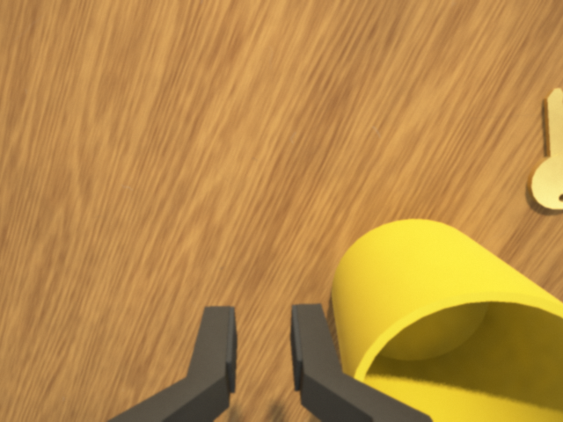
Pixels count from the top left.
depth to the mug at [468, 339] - 18.4 centimeters
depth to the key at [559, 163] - 16.2 centimeters
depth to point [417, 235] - 15.3 centimeters
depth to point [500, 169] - 16.8 centimeters
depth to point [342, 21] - 15.6 centimeters
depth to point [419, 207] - 17.4 centimeters
